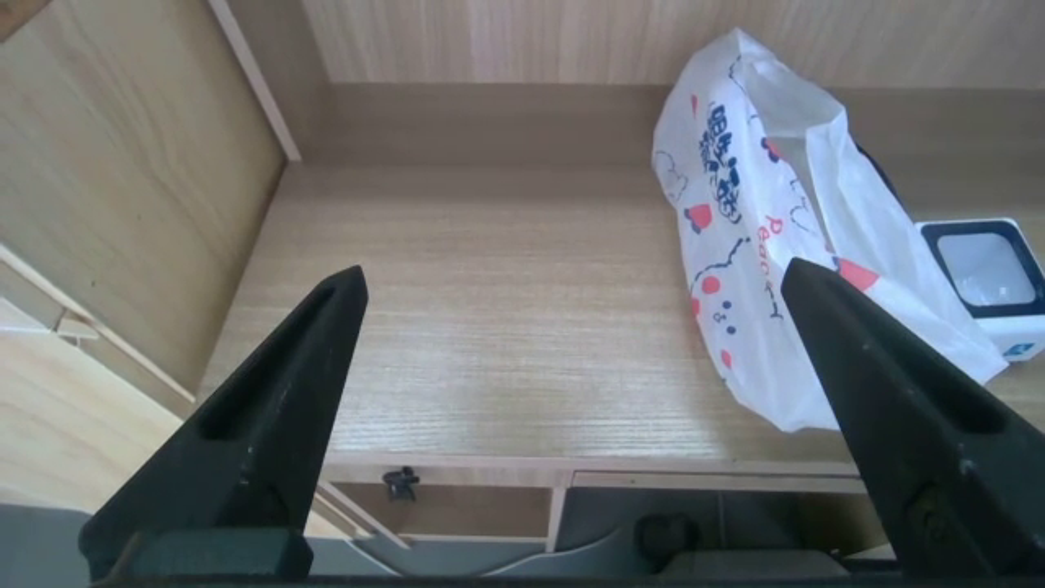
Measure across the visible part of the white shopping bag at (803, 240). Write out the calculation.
Real size ≈ 17.5 cm
Opposite edges: (693, 311), (886, 188)
Size in pixels = sqrt((886 - 693)^2 + (311 - 188)^2) = 229 px
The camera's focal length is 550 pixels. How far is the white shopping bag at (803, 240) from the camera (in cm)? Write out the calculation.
Distance = focal length * real size / size in pixels = 550 * 17.5 / 229 = 42.0 cm
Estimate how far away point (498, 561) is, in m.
0.978
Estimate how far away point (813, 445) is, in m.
0.400
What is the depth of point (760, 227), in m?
0.360
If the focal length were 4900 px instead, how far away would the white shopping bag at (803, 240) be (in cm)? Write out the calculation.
Distance = focal length * real size / size in pixels = 4900 * 17.5 / 229 = 374.5 cm
